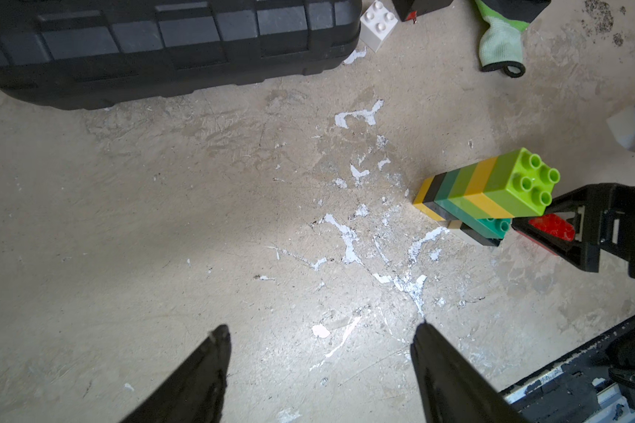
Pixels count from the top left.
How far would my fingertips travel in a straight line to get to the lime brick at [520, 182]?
Approximately 149 mm.
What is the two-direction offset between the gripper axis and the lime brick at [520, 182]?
122 mm right / 26 mm up.
